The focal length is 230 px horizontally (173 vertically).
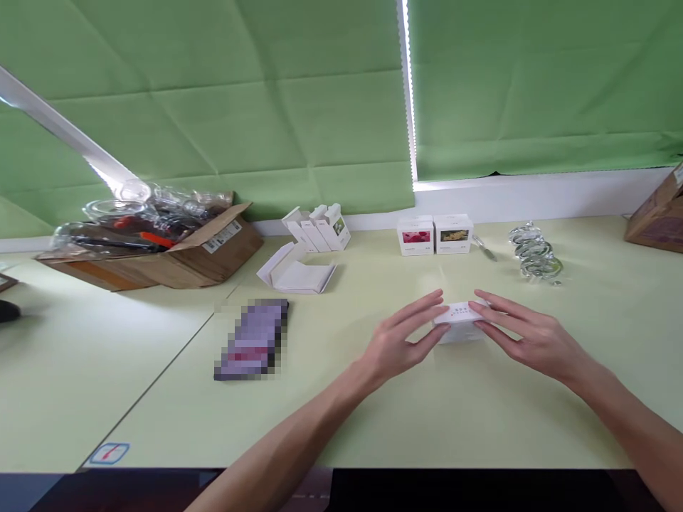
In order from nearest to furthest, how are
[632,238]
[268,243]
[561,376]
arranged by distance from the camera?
1. [561,376]
2. [632,238]
3. [268,243]

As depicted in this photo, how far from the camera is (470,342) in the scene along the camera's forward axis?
305mm

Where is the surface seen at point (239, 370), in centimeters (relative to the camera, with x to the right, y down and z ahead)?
(-14.8, 23.3, 41.1)

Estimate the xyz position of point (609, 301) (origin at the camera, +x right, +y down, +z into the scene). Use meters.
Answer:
(0.498, 0.116, 0.308)

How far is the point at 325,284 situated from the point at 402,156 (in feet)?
1.320

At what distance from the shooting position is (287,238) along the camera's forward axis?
731 millimetres

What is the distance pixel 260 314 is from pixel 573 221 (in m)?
0.807

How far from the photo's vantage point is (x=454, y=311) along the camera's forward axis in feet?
0.891

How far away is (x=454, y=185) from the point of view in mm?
516

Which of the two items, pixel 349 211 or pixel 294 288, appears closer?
pixel 294 288

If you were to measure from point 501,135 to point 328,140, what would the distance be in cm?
41.2

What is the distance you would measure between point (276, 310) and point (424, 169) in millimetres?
563

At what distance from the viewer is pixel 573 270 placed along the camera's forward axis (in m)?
0.354

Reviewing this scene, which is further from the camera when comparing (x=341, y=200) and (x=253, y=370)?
(x=341, y=200)

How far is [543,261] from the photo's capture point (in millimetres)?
345

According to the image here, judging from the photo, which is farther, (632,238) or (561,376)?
(632,238)

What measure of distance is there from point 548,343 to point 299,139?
63.4 centimetres

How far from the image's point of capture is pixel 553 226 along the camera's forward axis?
0.467 m

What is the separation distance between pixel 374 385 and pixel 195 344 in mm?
367

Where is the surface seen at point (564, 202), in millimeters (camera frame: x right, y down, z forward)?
(566, -185, 449)

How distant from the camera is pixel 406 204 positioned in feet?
1.761

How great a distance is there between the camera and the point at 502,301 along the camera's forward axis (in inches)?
9.54

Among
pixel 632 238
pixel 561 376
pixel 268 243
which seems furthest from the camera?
pixel 268 243
